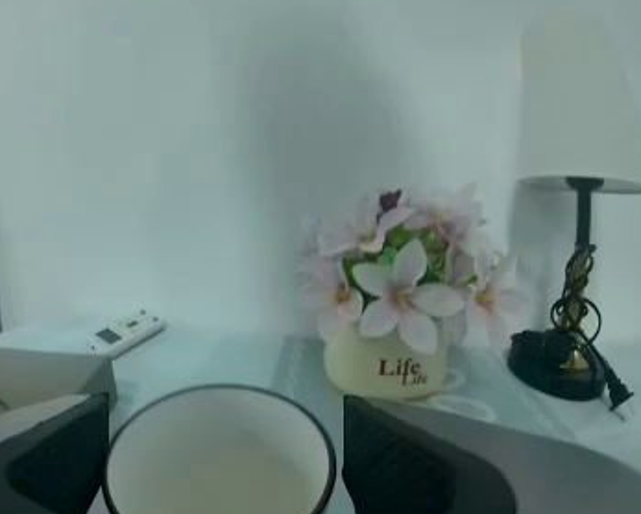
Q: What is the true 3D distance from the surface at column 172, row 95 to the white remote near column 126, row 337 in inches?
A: 14.2 inches
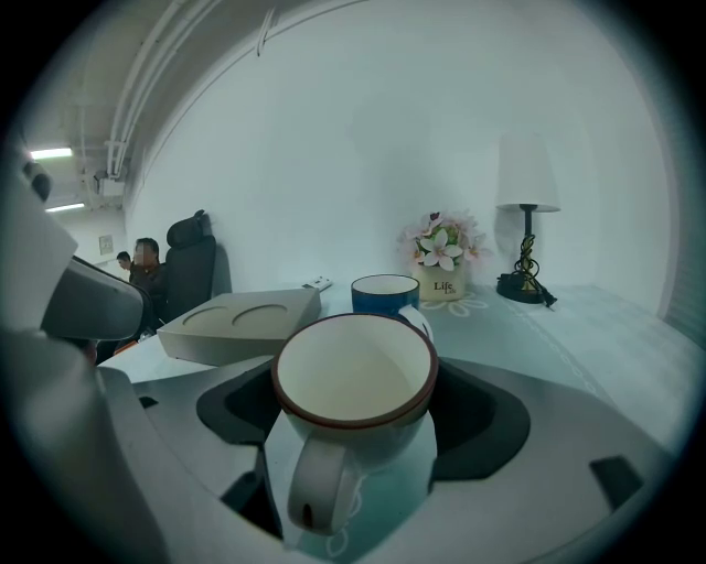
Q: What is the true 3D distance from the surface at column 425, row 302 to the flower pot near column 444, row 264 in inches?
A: 4.4 inches
